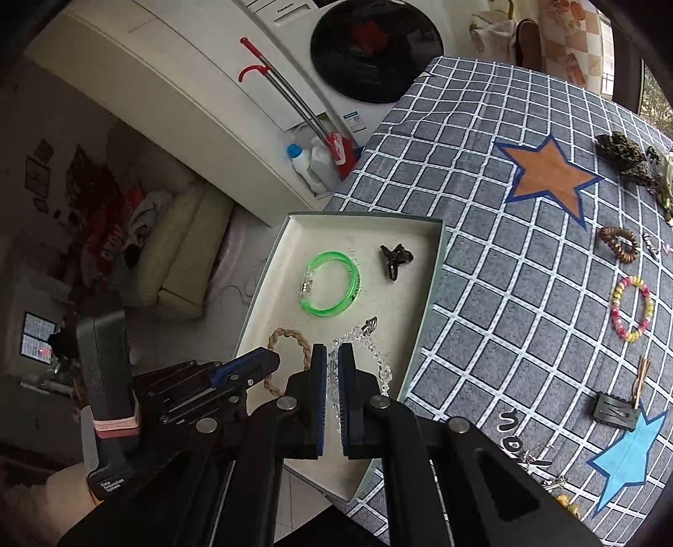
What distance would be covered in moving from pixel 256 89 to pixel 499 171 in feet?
3.39

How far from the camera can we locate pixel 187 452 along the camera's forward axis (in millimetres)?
51

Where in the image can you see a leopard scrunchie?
[627, 158]

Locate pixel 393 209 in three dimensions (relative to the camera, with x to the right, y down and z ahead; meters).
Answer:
(0.080, -0.097, 0.307)

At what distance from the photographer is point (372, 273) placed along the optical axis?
285mm

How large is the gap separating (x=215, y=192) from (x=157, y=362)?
1.23 m

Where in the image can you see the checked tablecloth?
[505, 274]

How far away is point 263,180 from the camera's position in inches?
38.57

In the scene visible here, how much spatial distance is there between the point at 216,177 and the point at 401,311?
993 mm

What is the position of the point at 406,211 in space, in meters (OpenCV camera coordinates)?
(0.094, -0.092, 0.296)

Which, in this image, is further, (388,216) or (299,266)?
(299,266)

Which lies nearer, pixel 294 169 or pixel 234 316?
pixel 294 169

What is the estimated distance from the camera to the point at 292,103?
2.463ft

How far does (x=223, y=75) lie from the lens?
71.3 cm

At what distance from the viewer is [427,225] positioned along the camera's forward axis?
24.9 centimetres

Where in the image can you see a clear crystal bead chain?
[381,362]

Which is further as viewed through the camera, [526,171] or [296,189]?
[296,189]

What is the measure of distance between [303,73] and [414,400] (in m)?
1.10

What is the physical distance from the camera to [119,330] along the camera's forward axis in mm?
90

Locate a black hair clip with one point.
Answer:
[614,412]

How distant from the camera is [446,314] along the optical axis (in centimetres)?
23.4

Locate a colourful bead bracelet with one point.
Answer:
(631,314)

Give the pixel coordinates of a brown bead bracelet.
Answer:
(618, 244)
